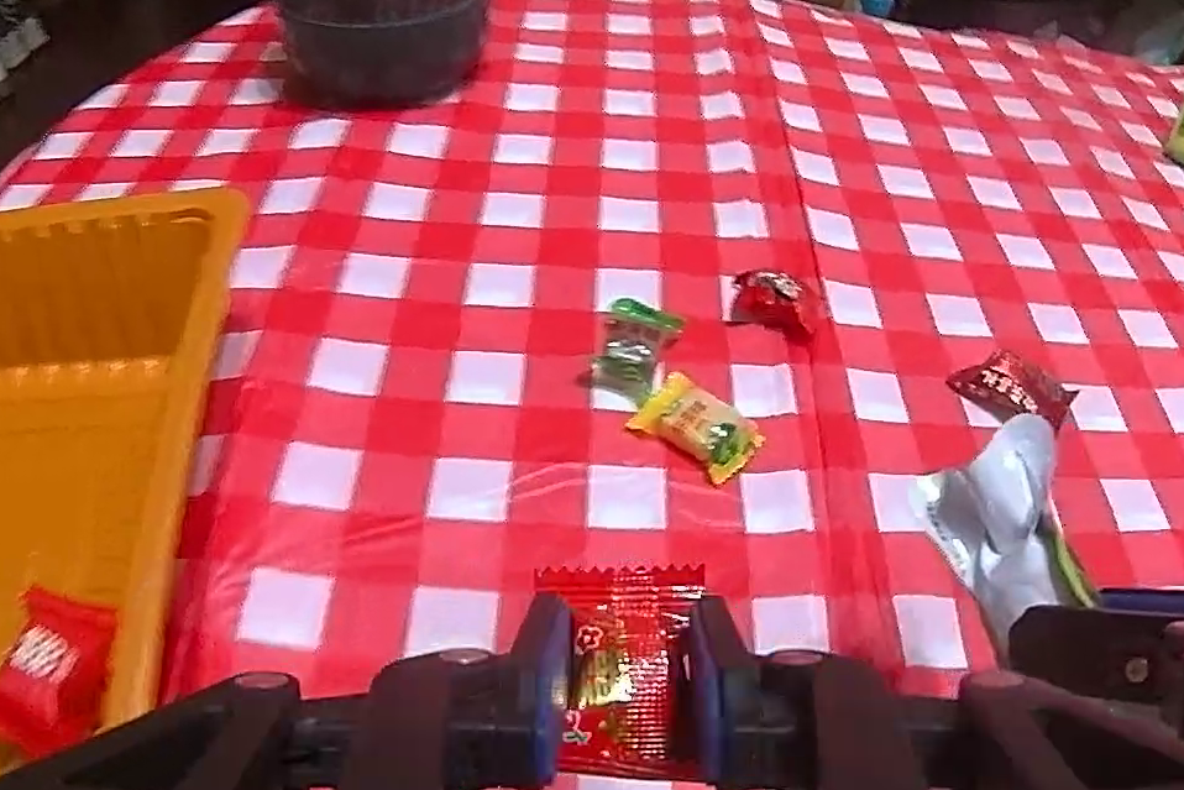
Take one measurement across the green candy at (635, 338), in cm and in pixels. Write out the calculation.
Physical span ≈ 4.0 cm
Endpoints: (612, 394), (650, 305)
Apparent span = √((650 − 612)² + (394 − 305)²) = 97 px
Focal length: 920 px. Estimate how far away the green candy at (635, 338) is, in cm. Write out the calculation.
Distance = focal length × physical span / apparent span = 920 × 4.0 / 97 = 37.9 cm
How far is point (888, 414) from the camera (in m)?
0.37
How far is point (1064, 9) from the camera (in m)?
1.22
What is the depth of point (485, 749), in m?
0.10
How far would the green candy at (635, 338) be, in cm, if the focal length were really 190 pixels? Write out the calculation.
Distance = focal length × physical span / apparent span = 190 × 4.0 / 97 = 7.8 cm
